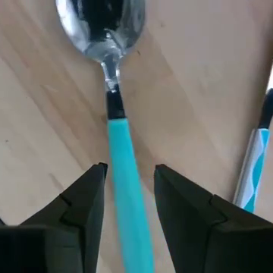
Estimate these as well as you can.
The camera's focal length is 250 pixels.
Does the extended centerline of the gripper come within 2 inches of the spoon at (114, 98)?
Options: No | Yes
Yes

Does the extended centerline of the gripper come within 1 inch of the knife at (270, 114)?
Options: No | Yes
No

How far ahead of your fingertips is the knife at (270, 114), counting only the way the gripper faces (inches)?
0.9 inches

